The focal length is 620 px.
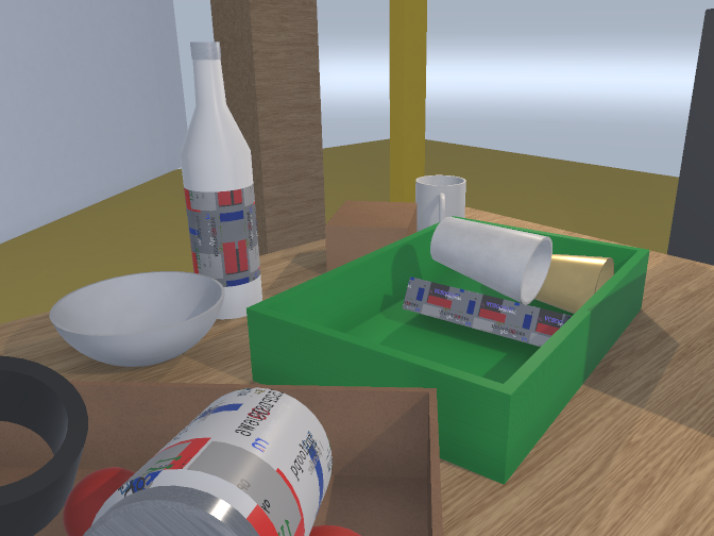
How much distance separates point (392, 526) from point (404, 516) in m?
0.012

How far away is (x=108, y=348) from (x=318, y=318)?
0.644 ft

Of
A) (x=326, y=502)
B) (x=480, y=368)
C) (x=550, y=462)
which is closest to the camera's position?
(x=326, y=502)

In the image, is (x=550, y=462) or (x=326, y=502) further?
(x=550, y=462)

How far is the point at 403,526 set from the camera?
16.10 inches

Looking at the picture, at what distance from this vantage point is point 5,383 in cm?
38.0

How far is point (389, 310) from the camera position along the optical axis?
0.737 m

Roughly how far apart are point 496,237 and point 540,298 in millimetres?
123

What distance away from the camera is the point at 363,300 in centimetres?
70.2

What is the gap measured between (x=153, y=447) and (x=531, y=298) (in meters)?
0.393

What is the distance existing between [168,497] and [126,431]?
257 millimetres

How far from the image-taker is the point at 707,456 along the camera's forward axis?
468 mm

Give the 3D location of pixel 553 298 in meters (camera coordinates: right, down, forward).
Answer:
(0.222, 0.034, 0.693)

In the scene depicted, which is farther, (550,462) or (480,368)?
(480,368)

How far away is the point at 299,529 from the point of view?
265mm

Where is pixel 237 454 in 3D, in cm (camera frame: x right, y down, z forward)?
(-5.0, 7.8, 26.4)

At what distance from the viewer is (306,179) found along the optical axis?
2920 millimetres

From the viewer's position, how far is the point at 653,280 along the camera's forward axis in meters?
0.814

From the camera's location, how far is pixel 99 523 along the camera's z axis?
0.230 meters

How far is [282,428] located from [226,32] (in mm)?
2680

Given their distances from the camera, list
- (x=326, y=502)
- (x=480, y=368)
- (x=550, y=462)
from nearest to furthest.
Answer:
(x=326, y=502)
(x=550, y=462)
(x=480, y=368)

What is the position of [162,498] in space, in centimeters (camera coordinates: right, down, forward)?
(-7.0, 8.3, 22.8)
